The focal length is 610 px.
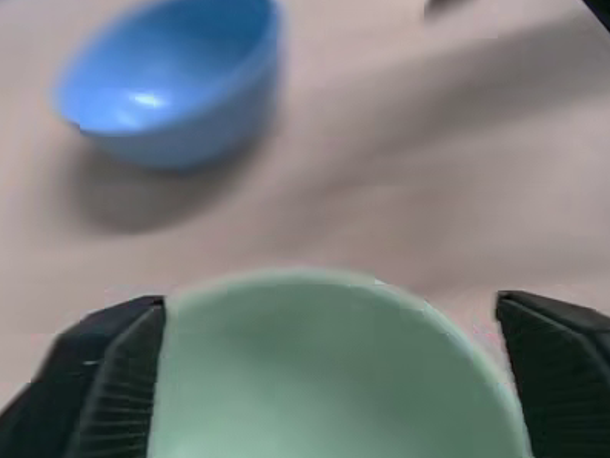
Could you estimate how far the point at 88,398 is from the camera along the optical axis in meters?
0.064

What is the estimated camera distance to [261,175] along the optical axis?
1.074ft

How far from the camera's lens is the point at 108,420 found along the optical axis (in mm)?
67

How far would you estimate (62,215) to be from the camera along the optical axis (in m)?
0.356

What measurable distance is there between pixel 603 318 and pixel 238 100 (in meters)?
0.243

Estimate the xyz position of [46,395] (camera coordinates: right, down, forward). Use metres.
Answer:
(-0.029, 0.019, 0.065)

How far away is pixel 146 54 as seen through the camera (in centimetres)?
39.2

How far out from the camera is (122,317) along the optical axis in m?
0.084

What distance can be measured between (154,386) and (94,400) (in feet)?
0.088

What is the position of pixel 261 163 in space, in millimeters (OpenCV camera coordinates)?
(-24, -35, 333)

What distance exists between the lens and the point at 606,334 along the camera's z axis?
0.075m

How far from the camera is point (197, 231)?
12.42 inches

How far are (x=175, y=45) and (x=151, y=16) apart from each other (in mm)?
23

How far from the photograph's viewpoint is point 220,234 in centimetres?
30.9

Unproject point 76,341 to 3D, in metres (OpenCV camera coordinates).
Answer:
(-0.029, 0.014, 0.075)
